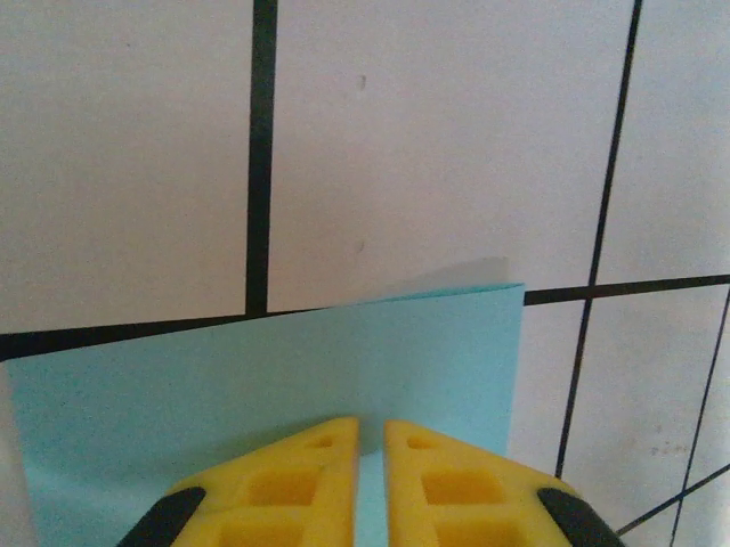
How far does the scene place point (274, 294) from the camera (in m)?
0.080

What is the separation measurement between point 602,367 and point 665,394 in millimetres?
52

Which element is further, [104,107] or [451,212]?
[451,212]

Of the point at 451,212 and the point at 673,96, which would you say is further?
the point at 673,96

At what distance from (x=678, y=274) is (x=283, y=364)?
147 millimetres

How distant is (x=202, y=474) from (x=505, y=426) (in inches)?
3.35

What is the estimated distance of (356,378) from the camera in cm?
9.3

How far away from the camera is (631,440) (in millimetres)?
165

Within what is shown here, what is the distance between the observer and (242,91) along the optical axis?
0.232ft

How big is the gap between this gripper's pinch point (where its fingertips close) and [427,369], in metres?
0.021

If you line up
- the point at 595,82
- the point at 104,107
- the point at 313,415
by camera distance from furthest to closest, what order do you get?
1. the point at 595,82
2. the point at 313,415
3. the point at 104,107

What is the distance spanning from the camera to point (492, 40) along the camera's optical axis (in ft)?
0.309

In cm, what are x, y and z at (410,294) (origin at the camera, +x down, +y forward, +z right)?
(0.4, 9.6, 1.0)

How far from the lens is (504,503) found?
0.204 ft

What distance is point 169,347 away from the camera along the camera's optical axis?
0.073 metres

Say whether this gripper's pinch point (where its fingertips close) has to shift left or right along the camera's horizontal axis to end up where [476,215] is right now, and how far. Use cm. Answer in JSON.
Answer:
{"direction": "right", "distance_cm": 2.4}

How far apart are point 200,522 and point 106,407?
0.026m

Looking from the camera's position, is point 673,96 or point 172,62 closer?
point 172,62

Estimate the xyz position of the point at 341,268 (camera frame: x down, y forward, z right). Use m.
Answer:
(-0.002, 0.086, -0.004)

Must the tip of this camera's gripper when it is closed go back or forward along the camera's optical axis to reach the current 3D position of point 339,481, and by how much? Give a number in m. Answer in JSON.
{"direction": "back", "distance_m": 0.027}

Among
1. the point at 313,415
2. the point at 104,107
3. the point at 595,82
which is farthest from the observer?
the point at 595,82

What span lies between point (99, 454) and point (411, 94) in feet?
0.271

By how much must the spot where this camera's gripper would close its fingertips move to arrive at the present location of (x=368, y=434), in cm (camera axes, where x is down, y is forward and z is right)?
(0.0, 0.4, 0.0)

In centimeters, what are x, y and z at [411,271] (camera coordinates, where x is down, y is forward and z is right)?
(-0.1, 9.5, 1.0)

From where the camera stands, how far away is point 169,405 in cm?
7.4

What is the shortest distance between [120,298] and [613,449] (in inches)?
6.52

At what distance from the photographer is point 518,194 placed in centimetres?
10.7
